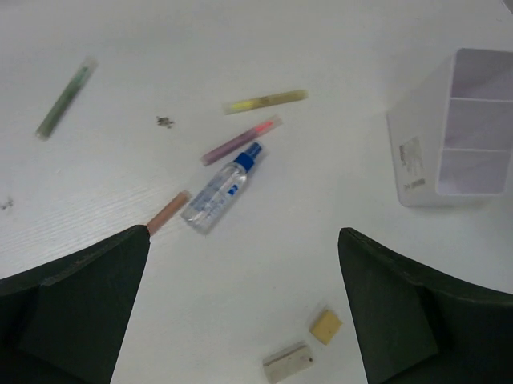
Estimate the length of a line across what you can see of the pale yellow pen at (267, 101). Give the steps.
Actual span ≈ 11.8 cm
Endpoints: (223, 110), (307, 93)
Span in the image = √((307 − 223)² + (110 − 93)²) = 86 px
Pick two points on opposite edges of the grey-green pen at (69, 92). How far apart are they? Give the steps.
Actual span ≈ 12.2 cm
Endpoints: (39, 138), (93, 58)
Span in the image = √((93 − 39)² + (138 − 58)²) = 97 px
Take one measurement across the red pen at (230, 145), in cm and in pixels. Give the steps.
Actual span ≈ 12.1 cm
Endpoints: (202, 162), (280, 118)
Span in the image = √((280 − 202)² + (162 − 118)²) = 90 px
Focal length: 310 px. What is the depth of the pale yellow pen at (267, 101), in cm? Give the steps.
Depth = focal length × actual span / span in the image = 310 × 11.8 / 86 = 42.5 cm
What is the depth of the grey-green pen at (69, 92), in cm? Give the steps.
Depth = focal length × actual span / span in the image = 310 × 12.2 / 97 = 39.0 cm
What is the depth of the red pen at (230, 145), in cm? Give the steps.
Depth = focal length × actual span / span in the image = 310 × 12.1 / 90 = 41.7 cm
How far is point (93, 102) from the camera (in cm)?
38.5
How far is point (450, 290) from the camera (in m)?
0.074
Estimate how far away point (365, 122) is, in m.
0.439
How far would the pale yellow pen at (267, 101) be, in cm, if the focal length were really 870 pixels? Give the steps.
Depth = focal length × actual span / span in the image = 870 × 11.8 / 86 = 119.4 cm
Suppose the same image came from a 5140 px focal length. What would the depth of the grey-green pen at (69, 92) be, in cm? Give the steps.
Depth = focal length × actual span / span in the image = 5140 × 12.2 / 97 = 646.5 cm
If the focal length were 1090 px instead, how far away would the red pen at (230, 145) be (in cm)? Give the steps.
Depth = focal length × actual span / span in the image = 1090 × 12.1 / 90 = 146.5 cm
